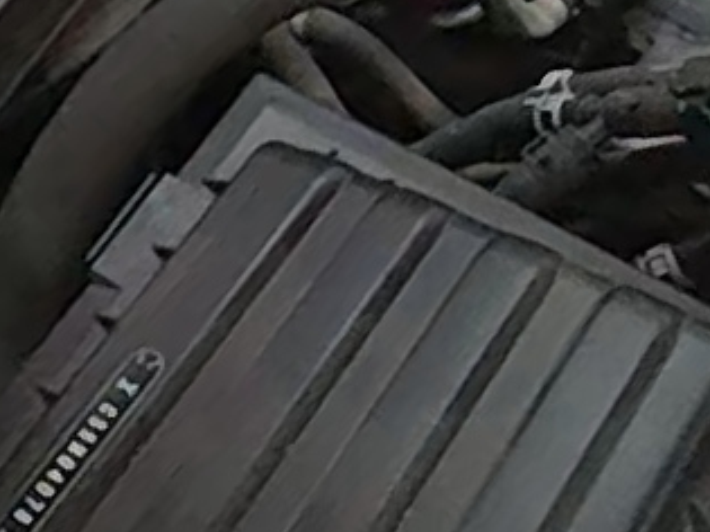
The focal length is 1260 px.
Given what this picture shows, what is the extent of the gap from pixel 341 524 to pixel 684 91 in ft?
0.53

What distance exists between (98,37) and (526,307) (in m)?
0.21

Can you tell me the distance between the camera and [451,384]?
292 mm

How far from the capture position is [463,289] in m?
0.31

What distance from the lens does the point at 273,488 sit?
0.29m

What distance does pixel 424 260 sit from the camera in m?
0.32

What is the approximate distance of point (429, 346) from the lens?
300mm

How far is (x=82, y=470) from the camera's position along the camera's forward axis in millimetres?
303

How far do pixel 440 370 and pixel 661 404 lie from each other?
5.2cm

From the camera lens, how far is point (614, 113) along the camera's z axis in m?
0.38

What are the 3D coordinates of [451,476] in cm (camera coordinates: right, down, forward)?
(2.2, 4.7, 27.9)

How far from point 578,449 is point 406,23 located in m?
0.35

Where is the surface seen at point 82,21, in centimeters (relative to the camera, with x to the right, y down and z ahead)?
(-9.1, -8.2, 43.5)

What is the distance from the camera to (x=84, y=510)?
1.001 feet

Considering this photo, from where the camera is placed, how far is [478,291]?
306mm

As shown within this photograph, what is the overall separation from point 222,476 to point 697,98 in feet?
0.55

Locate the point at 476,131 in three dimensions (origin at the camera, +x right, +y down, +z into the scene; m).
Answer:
(0.042, -0.046, 0.432)
